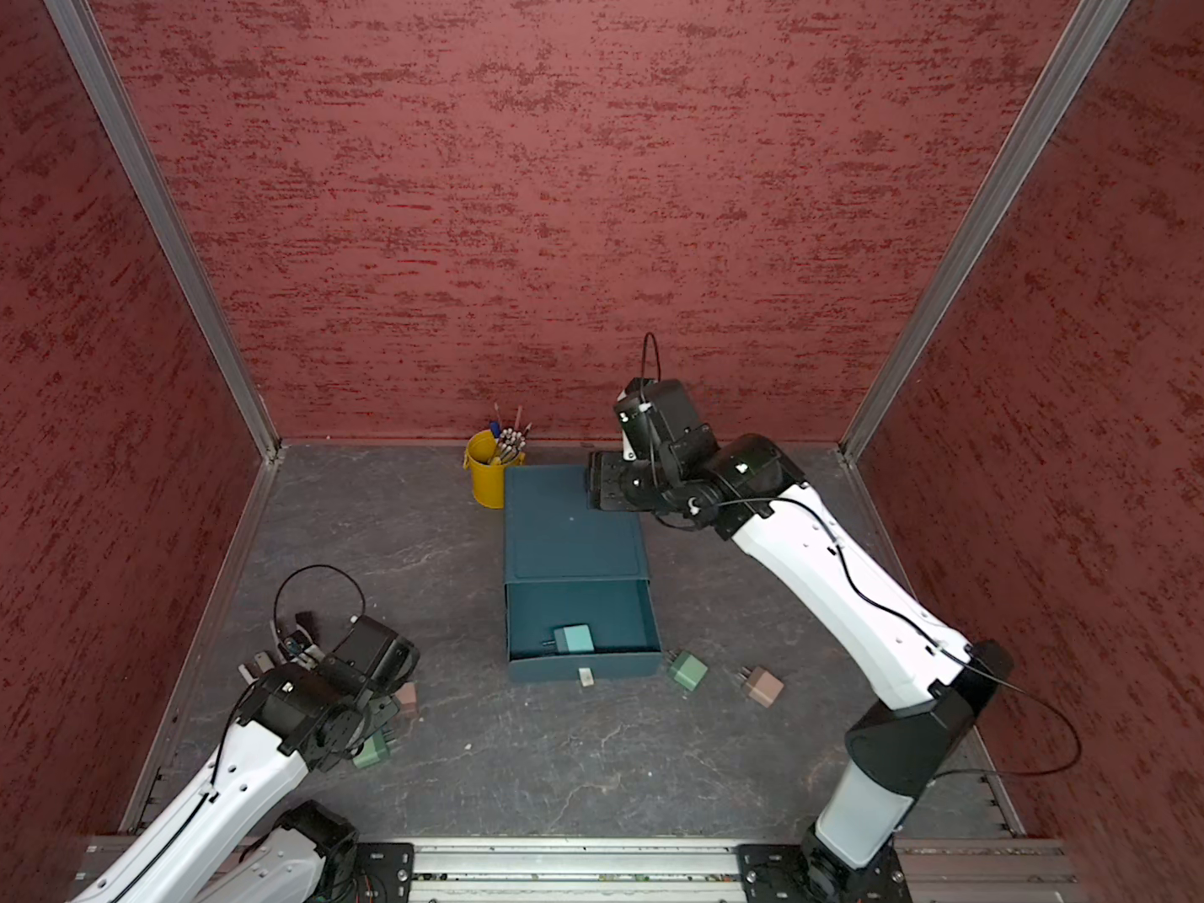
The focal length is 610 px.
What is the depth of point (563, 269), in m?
0.968
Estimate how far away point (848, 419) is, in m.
1.230
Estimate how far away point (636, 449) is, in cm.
57.7
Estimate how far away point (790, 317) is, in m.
1.051
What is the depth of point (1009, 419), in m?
0.870
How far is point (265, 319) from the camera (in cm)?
105.1
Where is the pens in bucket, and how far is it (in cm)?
(512, 441), 100.4 cm
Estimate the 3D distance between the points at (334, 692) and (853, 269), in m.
0.984
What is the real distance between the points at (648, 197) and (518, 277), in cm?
23.0
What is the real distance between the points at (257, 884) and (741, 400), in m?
1.063
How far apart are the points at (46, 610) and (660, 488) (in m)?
0.704
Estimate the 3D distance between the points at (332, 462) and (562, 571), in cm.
63.7
